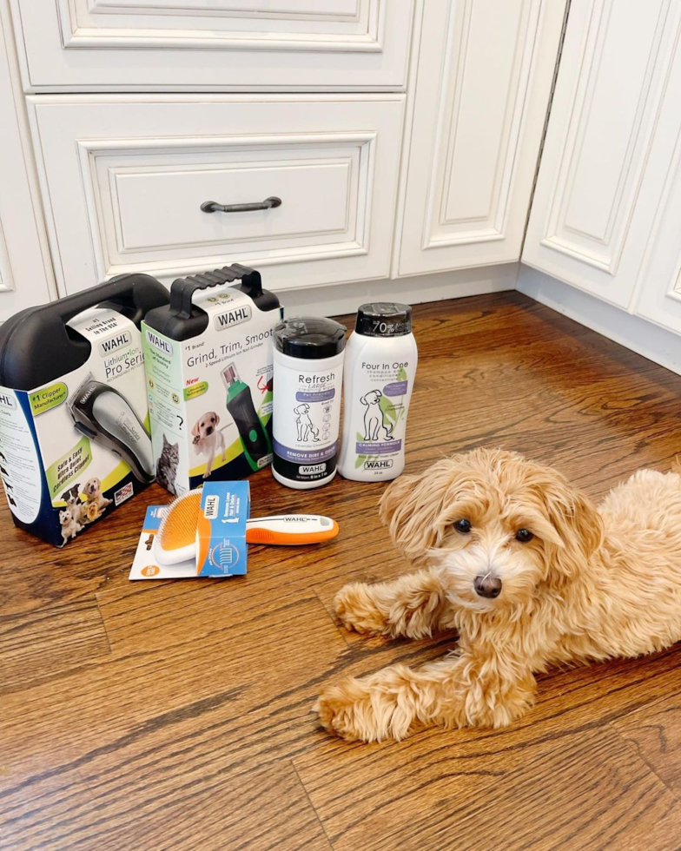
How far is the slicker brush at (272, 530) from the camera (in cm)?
97.0
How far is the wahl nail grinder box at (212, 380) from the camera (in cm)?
101.6
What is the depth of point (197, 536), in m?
0.92
